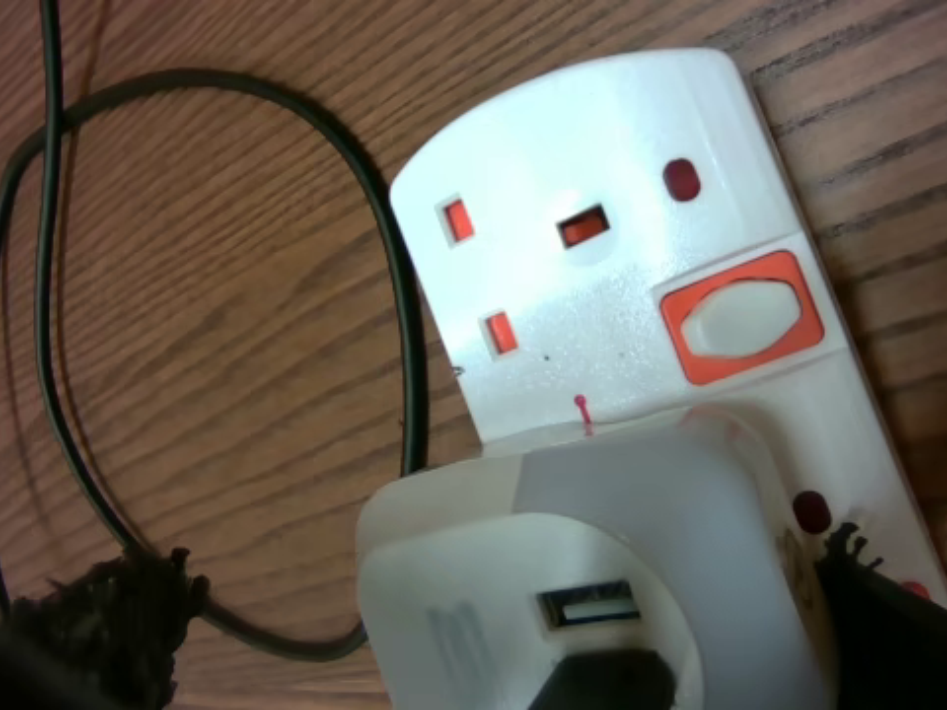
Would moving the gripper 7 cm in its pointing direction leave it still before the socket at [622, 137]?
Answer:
no
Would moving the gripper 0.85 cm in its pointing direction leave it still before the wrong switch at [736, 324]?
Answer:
yes
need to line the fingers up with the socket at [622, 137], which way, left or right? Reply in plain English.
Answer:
Right, as far as I can tell.
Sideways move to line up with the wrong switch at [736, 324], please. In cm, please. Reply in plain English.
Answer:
4 cm to the right or so.
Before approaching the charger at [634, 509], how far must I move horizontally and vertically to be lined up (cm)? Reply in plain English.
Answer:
Slide 2 cm to the right and 2 cm up.
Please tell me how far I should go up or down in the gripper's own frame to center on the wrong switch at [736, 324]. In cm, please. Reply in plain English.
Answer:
Jog 3 cm up.
